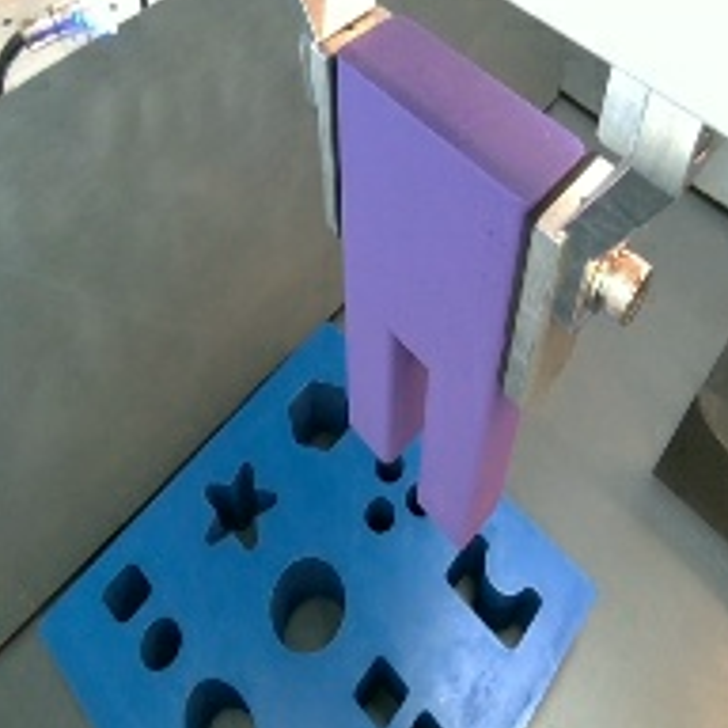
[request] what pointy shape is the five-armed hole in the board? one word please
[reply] star
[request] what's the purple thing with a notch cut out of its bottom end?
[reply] it's a purple block with two legs, held between the gripper's jaws.
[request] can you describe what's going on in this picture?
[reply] a gripper is holding up a purple block above a blue board full of cutout holes. the board is lying on a grey surface next to a plain grey wall or panel. some bright, cluttered stuff shows in the top left corner.
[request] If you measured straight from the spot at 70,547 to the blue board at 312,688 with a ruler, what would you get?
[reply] 18.7cm
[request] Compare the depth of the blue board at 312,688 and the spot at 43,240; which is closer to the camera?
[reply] The blue board at 312,688
